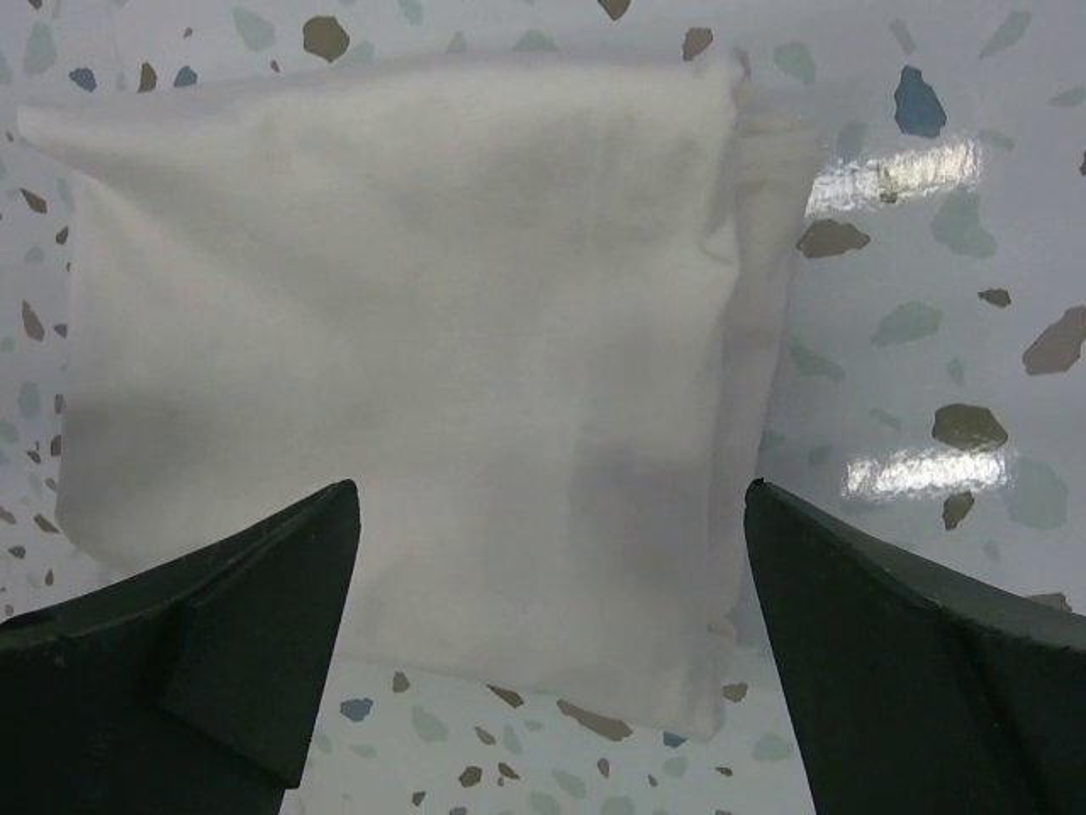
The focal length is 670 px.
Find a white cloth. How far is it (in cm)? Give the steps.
Position in the image: (435, 284)
Edge pixels: (368, 657), (382, 66)
Size in pixels = √((382 − 368)² + (657 − 66)²) = 591 px
Real size ≈ 20.1 cm
Depth = focal length × real size / size in pixels = 670 × 20.1 / 591 = 22.8 cm
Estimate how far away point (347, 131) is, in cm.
19.4
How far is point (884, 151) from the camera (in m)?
0.201
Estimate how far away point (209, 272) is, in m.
0.238
